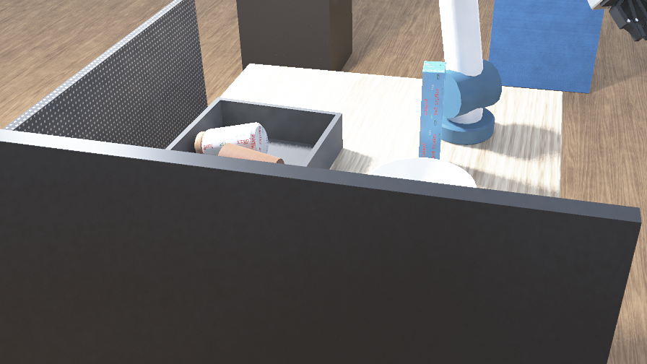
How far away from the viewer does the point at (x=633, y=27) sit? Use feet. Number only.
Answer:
3.4
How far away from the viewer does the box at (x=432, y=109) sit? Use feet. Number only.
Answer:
4.3
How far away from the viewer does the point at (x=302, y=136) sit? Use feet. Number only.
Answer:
4.8
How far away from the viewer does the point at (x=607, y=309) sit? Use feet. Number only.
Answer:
1.9
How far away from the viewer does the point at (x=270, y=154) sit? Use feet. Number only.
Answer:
4.7
